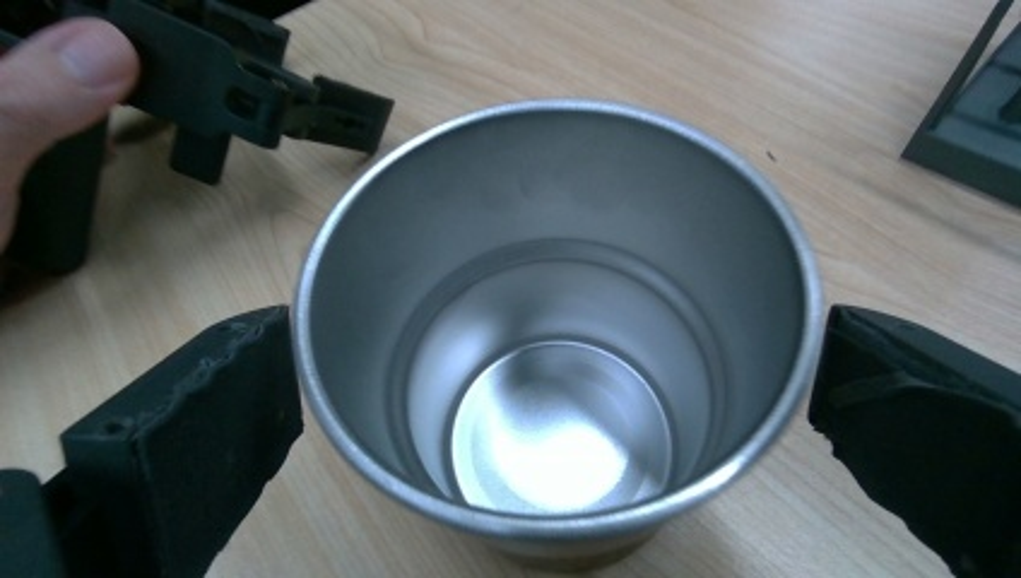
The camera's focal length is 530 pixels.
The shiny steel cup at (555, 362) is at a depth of 15 cm.
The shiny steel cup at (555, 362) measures 8 cm across.
